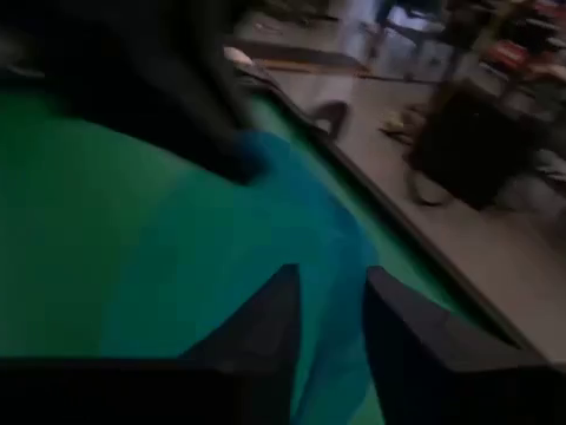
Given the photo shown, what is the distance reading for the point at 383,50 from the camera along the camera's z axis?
3.911 m

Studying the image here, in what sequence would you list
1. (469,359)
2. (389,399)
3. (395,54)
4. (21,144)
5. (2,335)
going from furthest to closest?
(395,54)
(21,144)
(2,335)
(389,399)
(469,359)

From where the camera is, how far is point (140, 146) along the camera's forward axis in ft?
1.346

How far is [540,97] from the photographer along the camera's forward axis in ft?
7.420

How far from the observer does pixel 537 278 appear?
189.6cm

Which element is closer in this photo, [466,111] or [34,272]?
[34,272]

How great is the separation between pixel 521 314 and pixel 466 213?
2.224ft

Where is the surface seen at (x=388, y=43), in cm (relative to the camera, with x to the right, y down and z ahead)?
(107.0, -171.3, 385.9)

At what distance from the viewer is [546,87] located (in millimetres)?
2213

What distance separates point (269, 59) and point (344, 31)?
147.7cm

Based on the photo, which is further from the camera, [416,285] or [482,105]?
[482,105]

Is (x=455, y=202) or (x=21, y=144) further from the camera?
(x=455, y=202)

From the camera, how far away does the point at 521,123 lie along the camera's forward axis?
2015 millimetres

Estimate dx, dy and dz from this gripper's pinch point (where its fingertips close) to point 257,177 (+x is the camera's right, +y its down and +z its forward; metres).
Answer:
(-0.023, -0.032, 0.039)

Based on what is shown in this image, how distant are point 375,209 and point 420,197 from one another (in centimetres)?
181.5

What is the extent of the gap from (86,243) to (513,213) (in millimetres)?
2579

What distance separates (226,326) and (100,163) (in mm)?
351

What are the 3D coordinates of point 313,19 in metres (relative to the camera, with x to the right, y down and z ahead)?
(0.329, -2.100, 4.171)

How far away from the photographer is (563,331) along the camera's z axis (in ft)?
5.404

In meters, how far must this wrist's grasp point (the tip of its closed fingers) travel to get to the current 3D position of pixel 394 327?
0.034

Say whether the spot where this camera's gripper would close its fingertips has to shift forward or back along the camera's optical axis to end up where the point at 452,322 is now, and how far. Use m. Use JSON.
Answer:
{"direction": "back", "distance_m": 0.039}

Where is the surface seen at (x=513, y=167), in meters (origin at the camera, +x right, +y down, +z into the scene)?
(1.265, -0.249, 2.068)

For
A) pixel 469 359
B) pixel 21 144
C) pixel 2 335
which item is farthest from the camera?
pixel 21 144

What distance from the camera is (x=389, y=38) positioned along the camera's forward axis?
384.6 cm

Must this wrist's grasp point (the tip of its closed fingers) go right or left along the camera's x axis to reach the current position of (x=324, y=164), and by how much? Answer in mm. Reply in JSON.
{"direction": "right", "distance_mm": 42}

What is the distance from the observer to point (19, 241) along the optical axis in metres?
0.283

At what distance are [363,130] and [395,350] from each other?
264.9 centimetres
